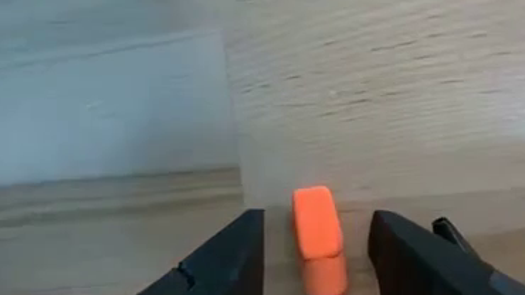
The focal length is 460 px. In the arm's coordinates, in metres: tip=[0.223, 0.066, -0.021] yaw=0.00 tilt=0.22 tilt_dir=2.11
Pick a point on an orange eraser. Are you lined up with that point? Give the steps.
Orange eraser: pixel (317, 224)
Spot straight below the gripper: (329, 233)
Error right in the picture ≈ -0.003 m
Error up in the picture ≈ 0.004 m
Picture right, in the arm's axes = (cos(yaw), sin(yaw)) = (cos(0.00), sin(0.00)) = (1.000, 0.000)
Picture up, in the arm's axes = (-sin(yaw), cos(yaw)) = (0.000, 1.000)
Move = error right × picture right + error up × picture up = -0.003 × (1.000, 0.000) + 0.004 × (0.000, 1.000) = (-0.003, 0.004) m
Goal = tip + move = (0.223, 0.066) + (-0.003, 0.004) = (0.220, 0.070) m
Distance to move = √((-0.003)² + 0.004²) = 0.005 m
Lined up (within 0.02 m)? 0.005 < 0.02, so yes
